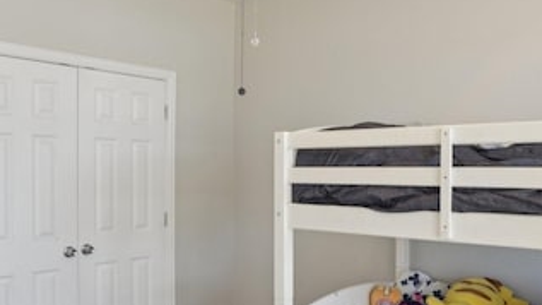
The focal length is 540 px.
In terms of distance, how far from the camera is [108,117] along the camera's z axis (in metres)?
3.44

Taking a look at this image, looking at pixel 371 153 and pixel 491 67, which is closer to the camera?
pixel 371 153

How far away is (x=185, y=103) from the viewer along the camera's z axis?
3.78 metres

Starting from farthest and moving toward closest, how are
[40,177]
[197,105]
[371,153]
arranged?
[197,105], [40,177], [371,153]

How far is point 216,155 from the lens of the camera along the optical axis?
3.95m

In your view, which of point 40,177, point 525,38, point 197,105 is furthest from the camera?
point 197,105

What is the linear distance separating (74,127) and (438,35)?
2101mm

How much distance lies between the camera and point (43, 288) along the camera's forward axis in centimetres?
318

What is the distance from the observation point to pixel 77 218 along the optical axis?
3305mm

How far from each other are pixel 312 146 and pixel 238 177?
6.07 ft

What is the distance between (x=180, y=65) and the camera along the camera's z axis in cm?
377

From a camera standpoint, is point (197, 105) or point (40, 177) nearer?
point (40, 177)

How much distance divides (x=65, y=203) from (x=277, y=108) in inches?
55.7

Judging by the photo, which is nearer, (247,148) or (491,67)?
(491,67)

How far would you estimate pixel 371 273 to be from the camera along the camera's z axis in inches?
123

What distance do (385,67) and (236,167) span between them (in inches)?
55.6

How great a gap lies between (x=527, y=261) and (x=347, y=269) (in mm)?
1137

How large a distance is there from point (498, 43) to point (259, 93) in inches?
69.0

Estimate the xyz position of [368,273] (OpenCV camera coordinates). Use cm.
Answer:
(58, 72, 315)

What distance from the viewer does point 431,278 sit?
281 centimetres

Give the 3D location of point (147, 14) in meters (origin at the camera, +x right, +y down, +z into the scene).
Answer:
(-0.74, -0.85, 3.63)

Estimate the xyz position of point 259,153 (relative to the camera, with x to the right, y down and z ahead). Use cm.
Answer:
(-7, 1, 385)

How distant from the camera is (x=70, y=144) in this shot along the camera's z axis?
10.7ft
